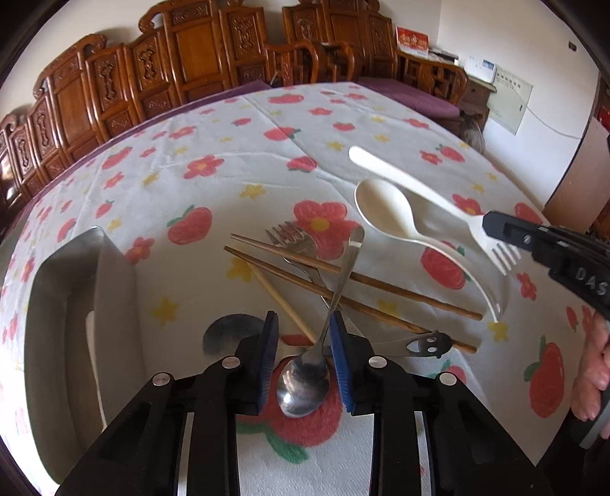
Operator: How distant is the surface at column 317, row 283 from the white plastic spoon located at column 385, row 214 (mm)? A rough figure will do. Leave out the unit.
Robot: 89
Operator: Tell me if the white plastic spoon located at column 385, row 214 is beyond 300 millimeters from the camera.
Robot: nope
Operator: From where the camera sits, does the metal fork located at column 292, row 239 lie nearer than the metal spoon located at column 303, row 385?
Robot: nope
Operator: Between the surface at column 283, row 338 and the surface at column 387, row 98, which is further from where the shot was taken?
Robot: surface at column 387, row 98
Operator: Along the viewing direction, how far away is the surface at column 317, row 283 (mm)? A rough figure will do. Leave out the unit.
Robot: 169
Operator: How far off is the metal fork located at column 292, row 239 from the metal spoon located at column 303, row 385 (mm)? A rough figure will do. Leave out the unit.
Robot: 116
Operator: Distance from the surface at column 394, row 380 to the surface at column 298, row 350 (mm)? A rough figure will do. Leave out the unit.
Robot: 86
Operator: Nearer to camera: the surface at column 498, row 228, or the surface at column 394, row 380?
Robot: surface at column 394, row 380
